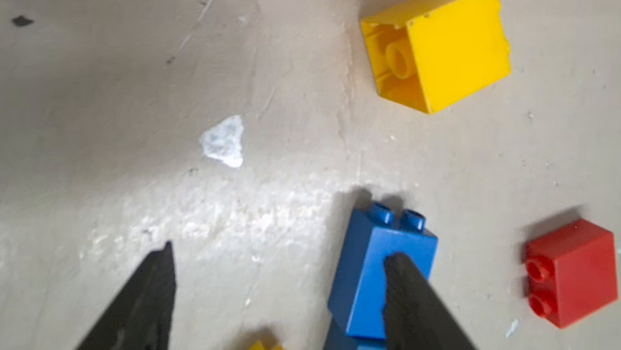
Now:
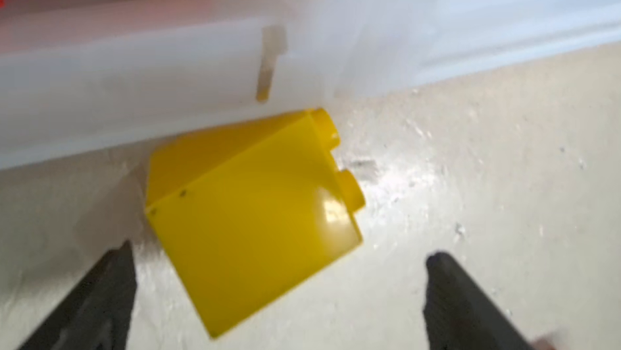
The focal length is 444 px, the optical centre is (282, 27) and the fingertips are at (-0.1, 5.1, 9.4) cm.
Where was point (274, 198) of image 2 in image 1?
[471, 33]
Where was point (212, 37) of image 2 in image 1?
out of view
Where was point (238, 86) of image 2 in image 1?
out of view
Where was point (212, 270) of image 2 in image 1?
[437, 68]
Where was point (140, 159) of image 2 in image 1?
[351, 21]
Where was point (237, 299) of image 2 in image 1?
[445, 92]
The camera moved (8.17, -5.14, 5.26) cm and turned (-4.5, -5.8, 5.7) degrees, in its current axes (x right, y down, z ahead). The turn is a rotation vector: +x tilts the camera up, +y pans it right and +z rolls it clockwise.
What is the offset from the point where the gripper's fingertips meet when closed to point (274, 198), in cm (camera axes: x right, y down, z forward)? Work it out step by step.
Same point in image 1: (471, 33)
Lens distortion: small
Without the rotation = (471, 33) rotated by (4.5, 5.8, -5.7) degrees = (525, -25)
Shift in x = 525 − 274 = 251 px
Pixels from centre = 525 − 282 = 243 px
Depth = (focal length × move right − pixels from centre × move ahead) ÷ shift = (444 × 8.17 − 243 × 5.26) ÷ 251 = (3627.48 − 1278.18) ÷ 251 = 2349.3 ÷ 251 = 9.4 cm
Right of the camera ≈ -0.2 cm
Down from the camera ≈ 3.4 cm
From the fingertips = (right, down, depth) − fingertips = (-0.2, 3.4, 9.4) − (-0.1, 5.1, 9.4) = (-0.1, -1.7, 0.0) cm
Would closing now pinch that exact spot? maybe
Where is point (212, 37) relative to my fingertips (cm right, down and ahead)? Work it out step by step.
Same point in image 1: out of view, so can't triangulate
Depth by eye ≈ 7.4 cm
Right of the camera = (x − centre x) × depth ÷ focal length = (212 − 282) × 7.4 ÷ 444 = -1.2 cm
Down from the camera = (y − centre y) × depth ÷ focal length = (37 − 27) × 7.4 ÷ 444 = 0.2 cm
From the fingertips = (right, down, depth) − fingertips = (-1.2, 0.2, 7.4) − (-0.1, 5.1, 9.4) = (-1.1, -4.9, -2.0) cm
Would closing now pinch that exact spot? no
